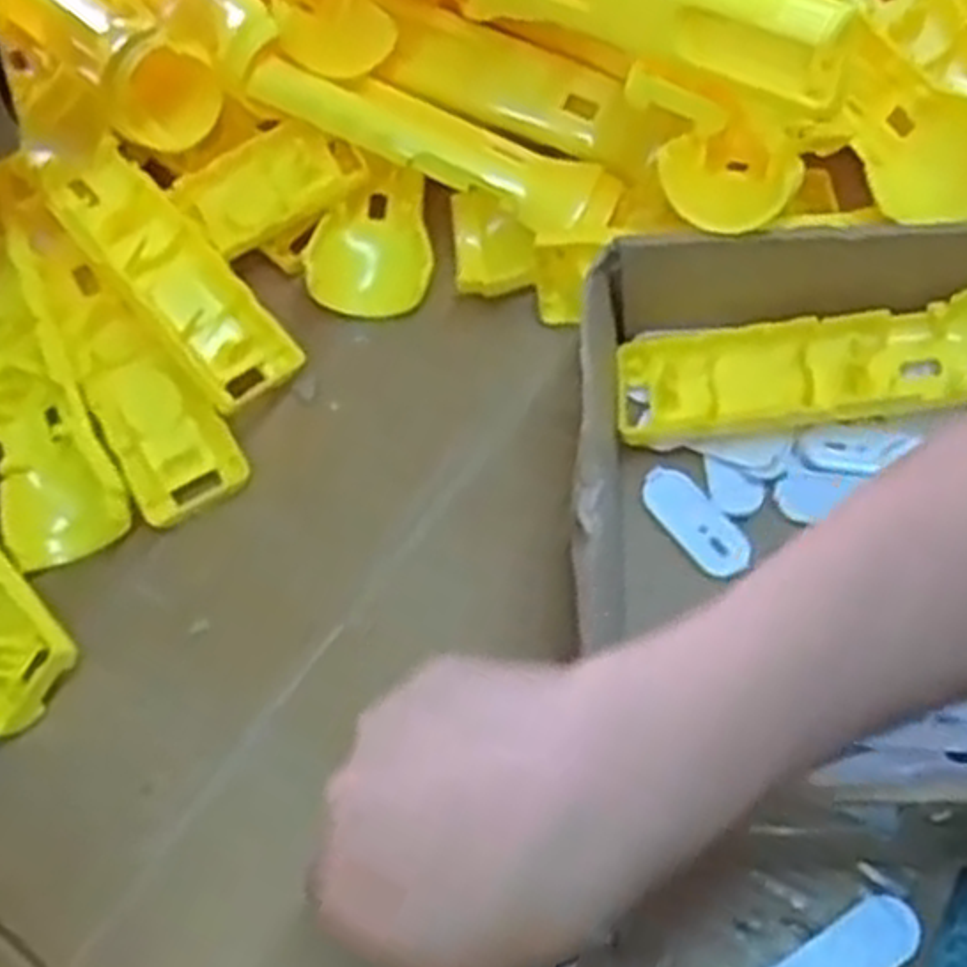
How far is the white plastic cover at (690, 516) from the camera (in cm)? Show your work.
Opposite edges: (647, 472), (742, 572)
Actual size ~ 5.2 cm
Size in the image = sqrt((742 - 647)**2 + (572 - 472)**2) = 138 px
Focal length ~ 1270 px
Depth = focal length * actual size / size in the image = 1270 * 5.2 / 138 = 47.9 cm
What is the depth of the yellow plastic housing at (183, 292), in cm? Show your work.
Opposite edges: (47, 150), (258, 399)
Actual size ~ 13.3 cm
Size in the image = sqrt((258 - 47)**2 + (399 - 150)**2) = 326 px
Depth = focal length * actual size / size in the image = 1270 * 13.3 / 326 = 51.8 cm
